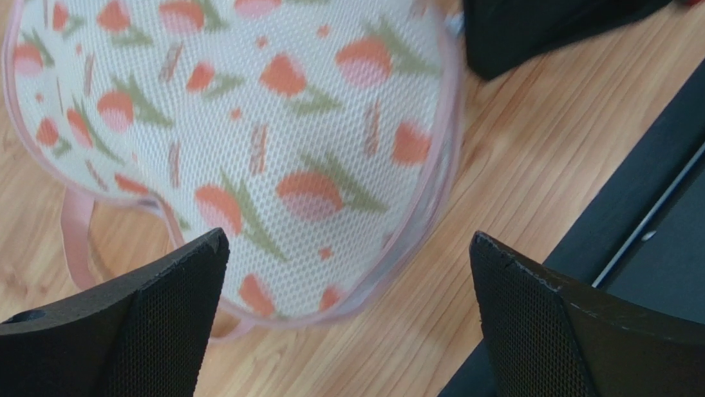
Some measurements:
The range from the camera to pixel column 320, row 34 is 7.6 in.
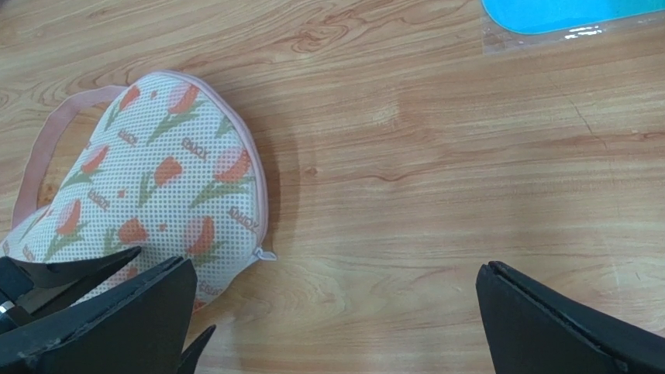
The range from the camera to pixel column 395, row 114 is 13.4 in.
